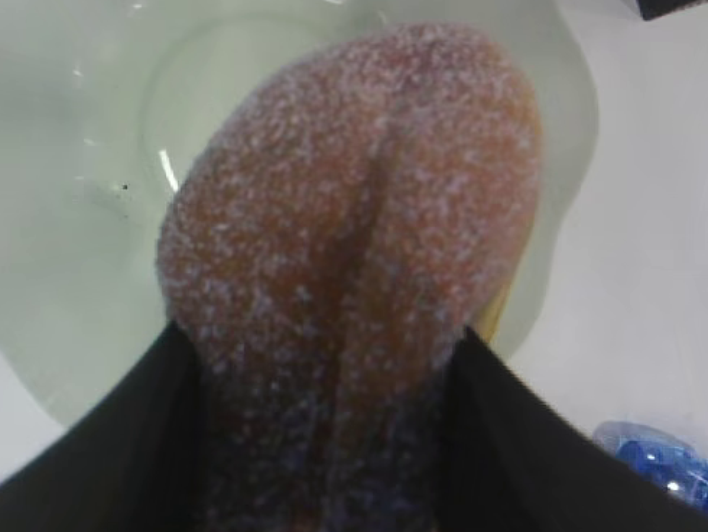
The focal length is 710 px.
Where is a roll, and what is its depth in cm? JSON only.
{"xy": [374, 233], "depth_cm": 9.7}
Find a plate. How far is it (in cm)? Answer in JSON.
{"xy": [15, 145], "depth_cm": 24.9}
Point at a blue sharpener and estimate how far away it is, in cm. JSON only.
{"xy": [665, 473], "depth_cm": 26.3}
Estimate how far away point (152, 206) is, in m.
0.28
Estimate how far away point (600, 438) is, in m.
0.28
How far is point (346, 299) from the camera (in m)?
0.10
